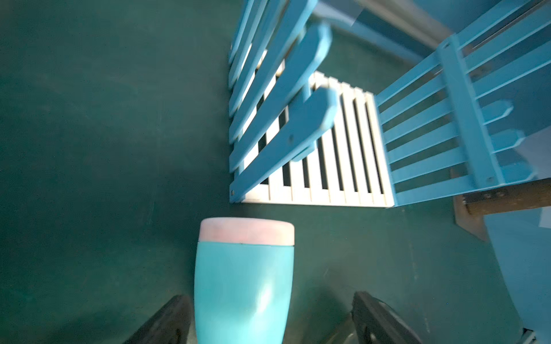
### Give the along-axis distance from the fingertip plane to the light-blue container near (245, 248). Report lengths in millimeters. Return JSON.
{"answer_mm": 35}

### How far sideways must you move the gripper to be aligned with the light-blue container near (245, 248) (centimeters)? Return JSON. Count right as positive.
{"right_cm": -1.8}

